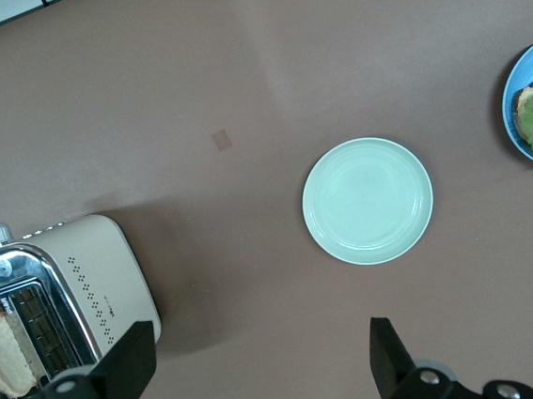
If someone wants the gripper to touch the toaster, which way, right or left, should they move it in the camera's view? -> left
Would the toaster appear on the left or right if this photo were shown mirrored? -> right
